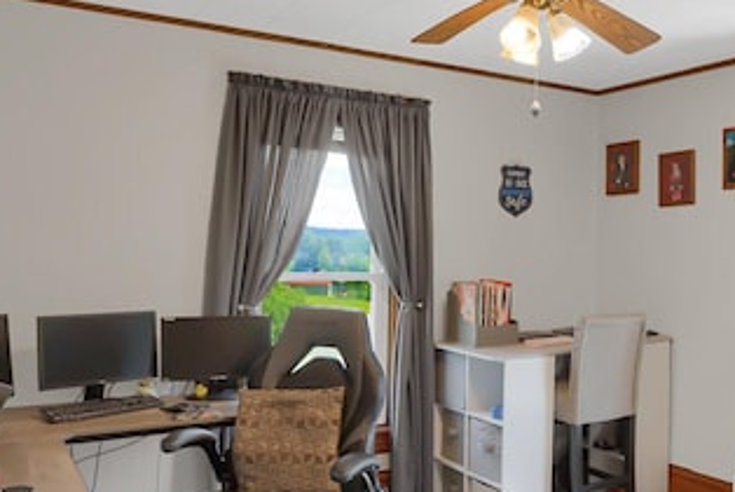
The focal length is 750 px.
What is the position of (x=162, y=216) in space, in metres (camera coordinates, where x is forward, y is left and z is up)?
(3.66, 0.94, 0.13)

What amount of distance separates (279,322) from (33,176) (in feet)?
4.35

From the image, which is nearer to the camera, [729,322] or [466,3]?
[466,3]

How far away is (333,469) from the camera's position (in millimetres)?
2655

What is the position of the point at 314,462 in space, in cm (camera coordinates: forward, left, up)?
(287, 19, -83)

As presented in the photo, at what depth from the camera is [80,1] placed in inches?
137

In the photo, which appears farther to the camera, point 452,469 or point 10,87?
point 452,469

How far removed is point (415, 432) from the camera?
13.3 ft

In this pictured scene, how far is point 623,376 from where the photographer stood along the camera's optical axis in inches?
151

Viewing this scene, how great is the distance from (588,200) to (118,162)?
280 centimetres

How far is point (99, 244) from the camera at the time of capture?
355cm

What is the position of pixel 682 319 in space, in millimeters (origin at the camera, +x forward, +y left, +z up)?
(4076, -1801, -422)

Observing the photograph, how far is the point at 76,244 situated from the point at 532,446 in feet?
7.73

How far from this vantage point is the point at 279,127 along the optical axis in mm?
3813

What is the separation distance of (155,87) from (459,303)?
6.20ft

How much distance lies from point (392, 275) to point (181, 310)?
108cm

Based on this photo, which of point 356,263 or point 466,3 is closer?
point 466,3

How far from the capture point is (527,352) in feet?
12.4

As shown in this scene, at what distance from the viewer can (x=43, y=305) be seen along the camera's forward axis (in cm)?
345

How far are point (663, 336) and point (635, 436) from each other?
63 cm

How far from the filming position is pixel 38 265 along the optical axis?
345 cm
